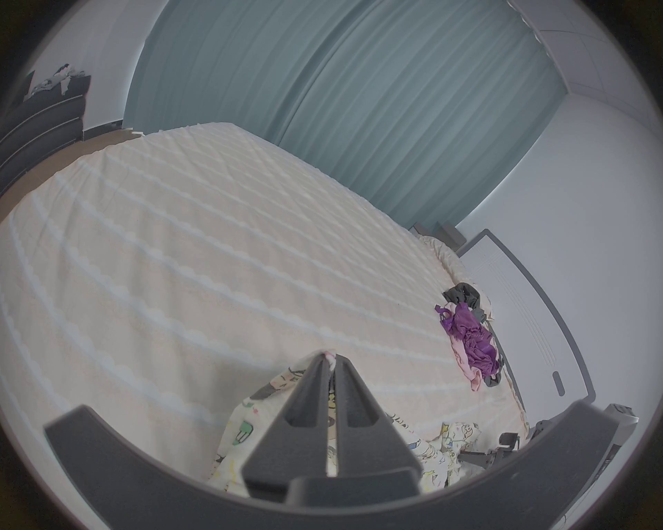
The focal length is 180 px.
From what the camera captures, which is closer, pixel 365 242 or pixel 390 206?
pixel 365 242

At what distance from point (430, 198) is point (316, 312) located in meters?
1.51

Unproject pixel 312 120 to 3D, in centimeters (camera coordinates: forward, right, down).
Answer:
(98.8, -12.1, -96.5)

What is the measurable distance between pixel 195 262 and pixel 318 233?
312 millimetres

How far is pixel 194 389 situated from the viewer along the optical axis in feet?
0.44

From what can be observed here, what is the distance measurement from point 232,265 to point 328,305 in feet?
0.59

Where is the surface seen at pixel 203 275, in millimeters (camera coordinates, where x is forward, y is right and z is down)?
(224, -181, 15)

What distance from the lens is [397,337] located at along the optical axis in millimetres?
374

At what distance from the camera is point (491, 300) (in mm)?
1001

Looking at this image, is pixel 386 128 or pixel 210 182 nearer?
pixel 210 182

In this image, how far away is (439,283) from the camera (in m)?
0.82

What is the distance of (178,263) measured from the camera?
0.21 metres

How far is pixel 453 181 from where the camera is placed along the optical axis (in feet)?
4.20

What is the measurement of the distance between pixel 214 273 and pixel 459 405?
0.62 meters

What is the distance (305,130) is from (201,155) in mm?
875

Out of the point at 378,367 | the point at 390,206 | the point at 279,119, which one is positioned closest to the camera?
the point at 378,367

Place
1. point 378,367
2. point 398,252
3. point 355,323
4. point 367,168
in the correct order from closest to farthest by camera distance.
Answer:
point 378,367
point 355,323
point 398,252
point 367,168

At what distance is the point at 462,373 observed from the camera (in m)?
0.43

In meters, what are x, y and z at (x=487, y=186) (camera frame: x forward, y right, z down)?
(1.269, 1.491, -0.745)

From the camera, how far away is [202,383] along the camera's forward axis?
0.469ft

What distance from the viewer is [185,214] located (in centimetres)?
26.5

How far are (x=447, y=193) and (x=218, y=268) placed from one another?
1.78 metres

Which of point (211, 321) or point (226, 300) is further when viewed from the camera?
point (226, 300)
